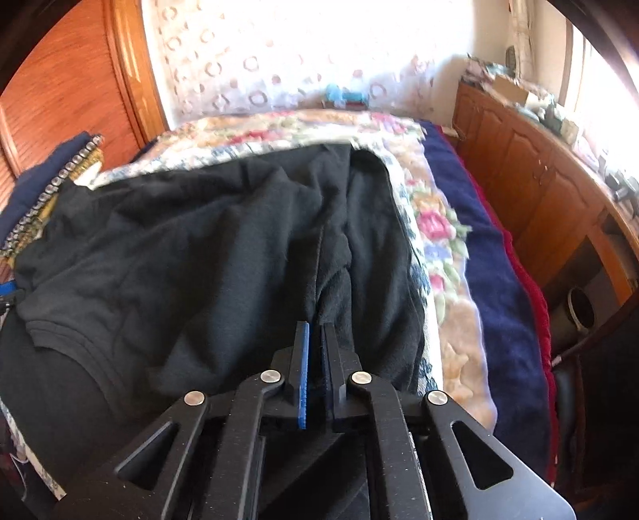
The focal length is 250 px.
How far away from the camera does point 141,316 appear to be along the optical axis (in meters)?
0.141

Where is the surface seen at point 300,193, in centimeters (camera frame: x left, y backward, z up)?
(0.9, -18.2, 5.5)

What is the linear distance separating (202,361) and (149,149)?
53.13 inches

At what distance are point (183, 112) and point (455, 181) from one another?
2189 millimetres

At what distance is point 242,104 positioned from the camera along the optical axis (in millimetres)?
1642

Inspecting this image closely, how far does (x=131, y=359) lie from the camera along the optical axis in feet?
0.399

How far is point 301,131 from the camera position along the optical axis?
96.3cm

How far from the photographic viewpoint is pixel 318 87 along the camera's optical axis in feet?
4.972

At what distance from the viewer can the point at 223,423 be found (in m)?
0.062

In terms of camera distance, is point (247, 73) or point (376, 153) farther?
point (247, 73)

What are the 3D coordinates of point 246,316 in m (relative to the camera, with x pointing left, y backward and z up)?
(0.035, -0.125, -0.026)

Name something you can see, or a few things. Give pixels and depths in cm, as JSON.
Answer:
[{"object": "floral bedspread", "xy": [312, 128], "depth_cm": 97.1}, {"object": "black garment", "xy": [192, 256], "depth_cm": 16.5}]

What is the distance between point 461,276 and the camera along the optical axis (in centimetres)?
47.3

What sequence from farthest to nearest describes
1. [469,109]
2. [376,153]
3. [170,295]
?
[469,109], [376,153], [170,295]

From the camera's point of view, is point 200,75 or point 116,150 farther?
point 200,75

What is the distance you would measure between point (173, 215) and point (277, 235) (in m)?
0.121

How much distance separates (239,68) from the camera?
4.544 ft

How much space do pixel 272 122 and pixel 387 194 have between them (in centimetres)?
107.2
